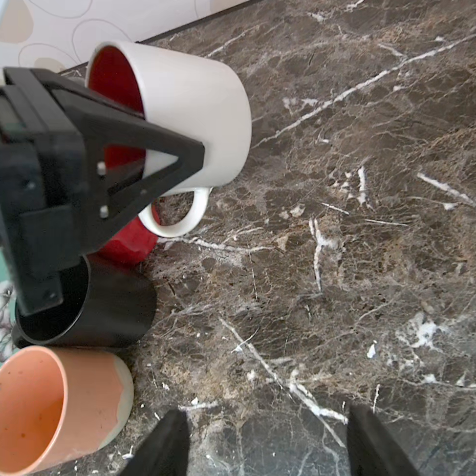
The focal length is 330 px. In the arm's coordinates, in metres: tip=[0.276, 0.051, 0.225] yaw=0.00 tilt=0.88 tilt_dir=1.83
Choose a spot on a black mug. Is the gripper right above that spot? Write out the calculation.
Black mug: at (103, 314)
Going straight down, the gripper lands at: (337, 389)
Offset right in the image ~ -0.192 m
Offset up in the image ~ 0.059 m
Image right, in the arm's axes = (cos(yaw), sin(yaw)) = (cos(0.00), sin(0.00)) = (1.000, 0.000)
Image up, in the arm's axes = (-sin(yaw), cos(yaw)) = (0.000, 1.000)
Move = offset right * image right + offset up * image up = -0.192 * (1.000, 0.000) + 0.059 * (0.000, 1.000) = (-0.192, 0.059) m
Target = tip + move = (0.276, 0.051) + (-0.192, 0.059) = (0.084, 0.110) m
Distance to move = sqrt((-0.192)**2 + 0.059**2) = 0.201 m
Lined up (within 0.02 m)? 0.201 >= 0.02, so no
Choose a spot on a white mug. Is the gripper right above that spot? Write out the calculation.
White mug: at (195, 100)
Going straight down, the gripper lands at: (337, 389)
Offset right in the image ~ -0.050 m
Offset up in the image ~ 0.149 m
Image right, in the arm's axes = (cos(yaw), sin(yaw)) = (cos(0.00), sin(0.00)) = (1.000, 0.000)
Image up, in the arm's axes = (-sin(yaw), cos(yaw)) = (0.000, 1.000)
Move = offset right * image right + offset up * image up = -0.050 * (1.000, 0.000) + 0.149 * (0.000, 1.000) = (-0.050, 0.149) m
Target = tip + move = (0.276, 0.051) + (-0.050, 0.149) = (0.226, 0.200) m
Distance to move = sqrt((-0.050)**2 + 0.149**2) = 0.157 m
Lined up (within 0.02 m)? 0.157 >= 0.02, so no
